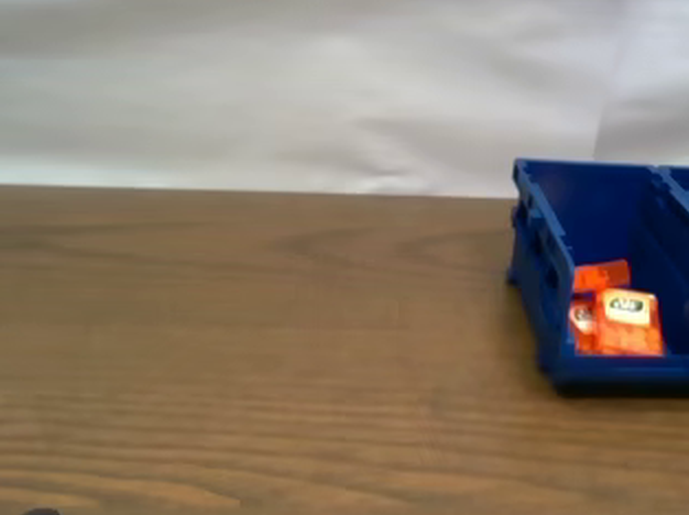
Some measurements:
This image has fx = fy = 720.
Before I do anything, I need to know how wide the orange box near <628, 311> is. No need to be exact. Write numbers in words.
Four centimetres.
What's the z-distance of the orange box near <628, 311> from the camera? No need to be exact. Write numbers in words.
Forty-one centimetres.
